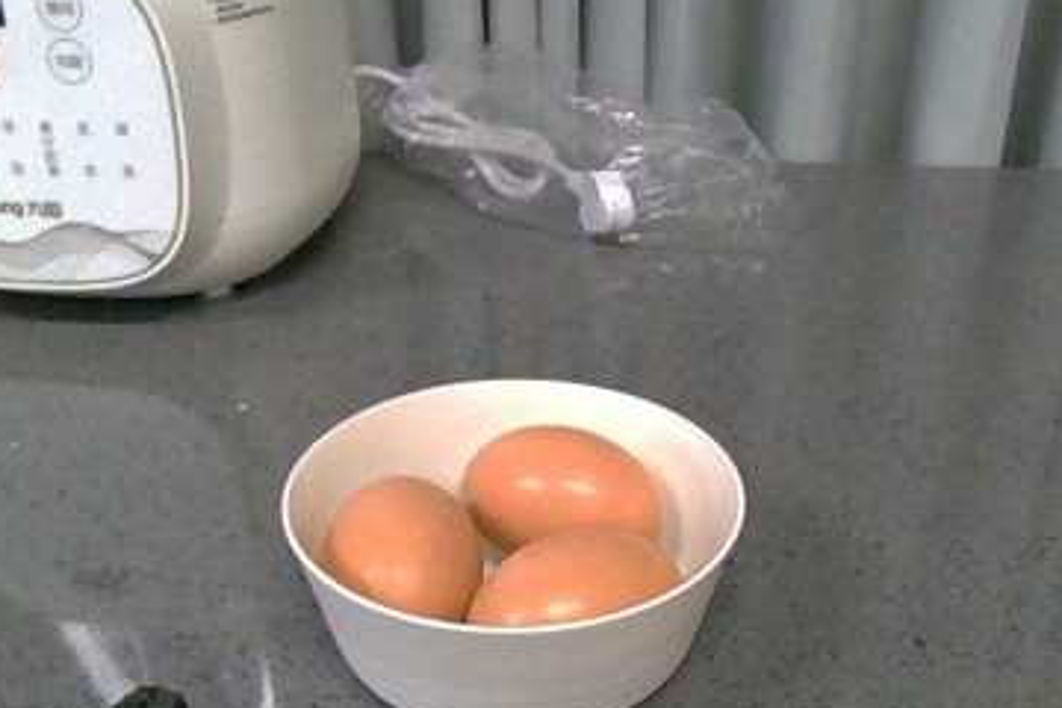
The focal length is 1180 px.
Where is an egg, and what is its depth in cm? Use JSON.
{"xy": [402, 547], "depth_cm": 29.2}
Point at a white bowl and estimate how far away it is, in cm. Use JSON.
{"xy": [544, 679], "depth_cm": 26.9}
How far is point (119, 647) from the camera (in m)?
0.321
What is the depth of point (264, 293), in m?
0.530
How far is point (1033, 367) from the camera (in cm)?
47.5
